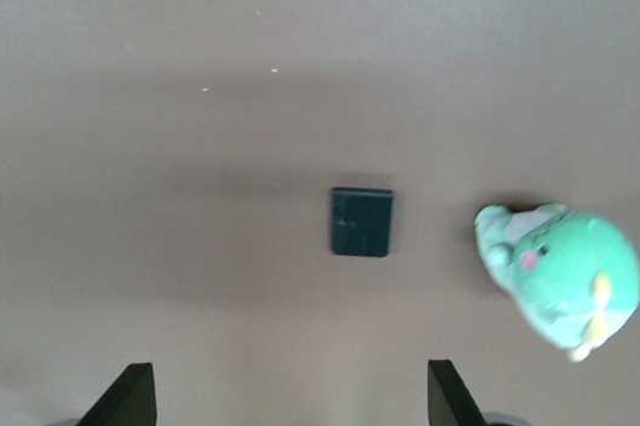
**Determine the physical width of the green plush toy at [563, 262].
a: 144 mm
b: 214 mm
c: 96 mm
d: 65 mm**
a

